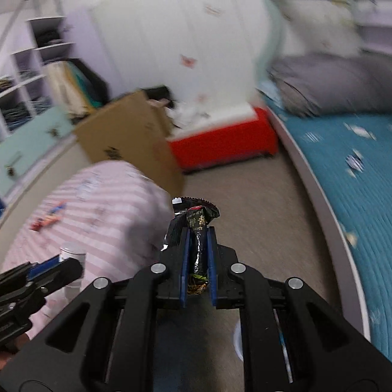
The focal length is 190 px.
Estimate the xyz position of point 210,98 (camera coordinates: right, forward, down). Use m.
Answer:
(0.121, 1.424, -0.830)

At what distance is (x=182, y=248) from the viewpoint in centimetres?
9.7

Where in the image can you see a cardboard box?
[131,136]

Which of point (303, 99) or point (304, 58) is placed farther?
point (304, 58)

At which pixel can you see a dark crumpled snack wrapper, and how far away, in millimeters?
(197, 223), 118 millimeters

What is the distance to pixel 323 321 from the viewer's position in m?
0.05

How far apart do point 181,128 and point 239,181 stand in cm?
60.8

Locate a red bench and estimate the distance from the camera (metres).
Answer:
[221,142], 1.324 metres

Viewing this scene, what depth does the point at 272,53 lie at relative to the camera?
1.05 m

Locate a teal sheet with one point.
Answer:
(377, 187)

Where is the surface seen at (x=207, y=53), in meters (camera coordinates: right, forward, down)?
(0.092, 1.153, -1.123)

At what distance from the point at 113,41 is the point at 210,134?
1.23m

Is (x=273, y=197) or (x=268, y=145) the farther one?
(x=268, y=145)

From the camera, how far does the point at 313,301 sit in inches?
2.17

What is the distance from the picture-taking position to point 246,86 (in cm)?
131.0

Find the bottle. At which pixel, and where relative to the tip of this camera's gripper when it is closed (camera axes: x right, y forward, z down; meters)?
[73, 253], offset (-0.099, -0.013, 0.018)

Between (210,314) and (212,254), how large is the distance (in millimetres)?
819

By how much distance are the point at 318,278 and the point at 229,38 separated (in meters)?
1.67

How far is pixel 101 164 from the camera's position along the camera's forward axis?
0.49 meters

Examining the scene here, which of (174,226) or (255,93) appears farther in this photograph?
(255,93)

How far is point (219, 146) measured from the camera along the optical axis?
53.01 inches

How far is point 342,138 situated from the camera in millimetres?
615
